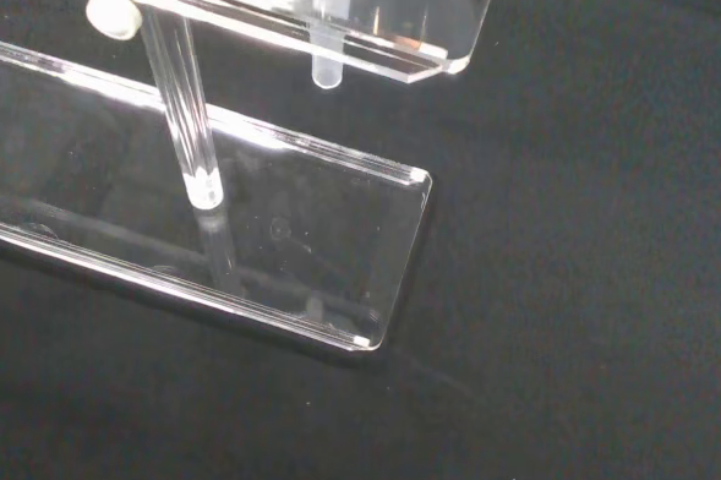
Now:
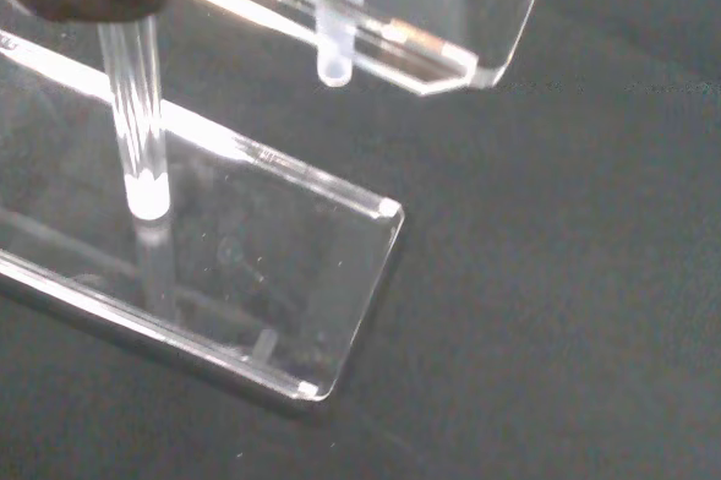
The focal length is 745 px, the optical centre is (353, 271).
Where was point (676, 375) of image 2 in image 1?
[701, 298]
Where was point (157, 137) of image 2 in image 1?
[206, 137]
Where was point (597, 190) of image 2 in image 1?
[614, 134]
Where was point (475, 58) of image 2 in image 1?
[445, 51]
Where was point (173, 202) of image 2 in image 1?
[226, 192]
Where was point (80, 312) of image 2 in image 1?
[159, 296]
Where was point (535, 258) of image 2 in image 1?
[558, 205]
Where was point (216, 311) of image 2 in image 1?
[273, 283]
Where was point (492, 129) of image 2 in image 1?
[509, 89]
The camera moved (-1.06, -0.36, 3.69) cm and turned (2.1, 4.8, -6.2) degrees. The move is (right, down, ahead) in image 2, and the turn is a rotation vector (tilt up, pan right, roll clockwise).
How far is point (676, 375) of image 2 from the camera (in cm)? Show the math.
Same point in image 1: (701, 298)
Lens distortion: small
Corrected for the turn = (701, 298) rotated by (-2.1, -4.8, 6.2) degrees = (622, 357)
Parallax in x = 622 - 676 = -54 px
Pixels from centre = 622 - 353 = 269 px
Depth = (focal length · move right - pixels from centre · move ahead) / parallax = (745 · (-1.06) - 269 · 3.69) / (-54) = (-789.7 - 992.61) / (-54) = -1782.31 / (-54) = 33.0 cm
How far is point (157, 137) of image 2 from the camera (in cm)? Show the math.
Same point in image 1: (206, 137)
Lens distortion: small
Corrected for the turn = (206, 137) rotated by (-2.1, -4.8, 6.2) degrees = (155, 144)
Parallax in y = 144 - 137 = 7 px, too small to triangulate
Depth by eye ≈ 26.9 cm
